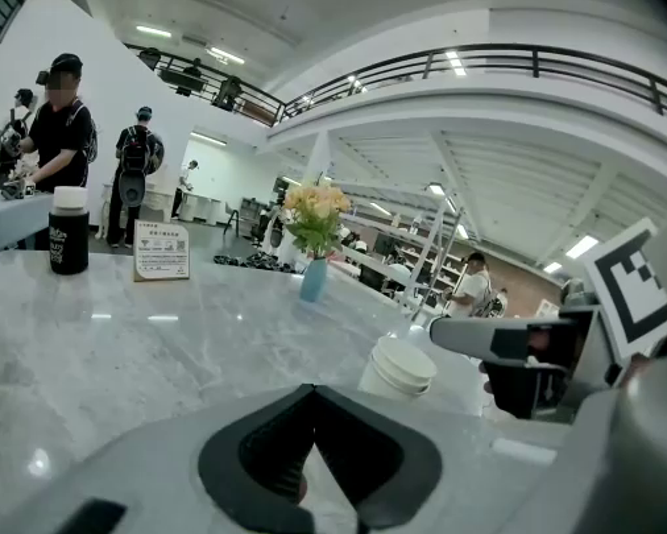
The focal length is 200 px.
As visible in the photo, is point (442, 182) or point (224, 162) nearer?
point (442, 182)

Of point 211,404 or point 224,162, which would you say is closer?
point 211,404

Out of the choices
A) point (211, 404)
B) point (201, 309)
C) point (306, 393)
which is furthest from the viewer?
point (201, 309)

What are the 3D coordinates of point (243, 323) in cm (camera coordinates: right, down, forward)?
(-15.6, 9.7, 31.3)

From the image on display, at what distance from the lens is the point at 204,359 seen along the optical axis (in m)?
0.205

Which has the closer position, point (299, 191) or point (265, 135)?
point (299, 191)

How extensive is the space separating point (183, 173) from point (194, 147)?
675 millimetres

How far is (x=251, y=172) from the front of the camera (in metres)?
4.688

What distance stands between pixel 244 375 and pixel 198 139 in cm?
555.4

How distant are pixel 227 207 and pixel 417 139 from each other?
4.305 m

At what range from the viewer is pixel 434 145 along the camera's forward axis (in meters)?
2.275

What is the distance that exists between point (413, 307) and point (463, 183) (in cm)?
251.0

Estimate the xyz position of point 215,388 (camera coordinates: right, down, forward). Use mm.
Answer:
(-130, 133, 174)

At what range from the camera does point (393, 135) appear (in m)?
2.481

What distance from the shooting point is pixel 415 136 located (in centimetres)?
241.8

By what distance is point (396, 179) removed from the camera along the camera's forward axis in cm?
429.9

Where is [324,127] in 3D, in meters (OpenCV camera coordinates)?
(-0.099, -2.219, 2.858)

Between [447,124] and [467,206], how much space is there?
2.418 meters

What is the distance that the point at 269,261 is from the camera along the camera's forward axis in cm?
285.5

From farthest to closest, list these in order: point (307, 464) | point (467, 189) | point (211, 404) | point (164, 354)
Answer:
point (467, 189), point (164, 354), point (211, 404), point (307, 464)

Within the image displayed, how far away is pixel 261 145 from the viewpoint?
430.7cm

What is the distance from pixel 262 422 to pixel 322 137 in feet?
11.599

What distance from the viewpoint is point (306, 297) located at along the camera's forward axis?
0.516m
